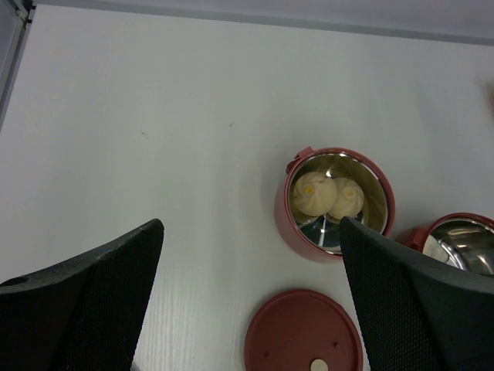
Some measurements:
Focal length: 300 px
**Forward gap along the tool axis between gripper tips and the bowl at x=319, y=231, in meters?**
0.138 m forward.

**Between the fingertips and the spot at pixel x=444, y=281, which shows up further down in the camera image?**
The spot at pixel x=444, y=281 is further down in the camera image.

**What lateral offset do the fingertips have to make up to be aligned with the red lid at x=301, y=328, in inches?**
It comes to 2.5 in right.

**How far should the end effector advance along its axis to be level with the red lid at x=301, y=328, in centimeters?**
Around 2.3 cm to go.

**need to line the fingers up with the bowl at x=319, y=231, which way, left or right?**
For the bowl at x=319, y=231, it's right.

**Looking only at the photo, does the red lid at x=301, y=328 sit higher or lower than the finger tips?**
In the photo, the red lid at x=301, y=328 appears lower than the finger tips.

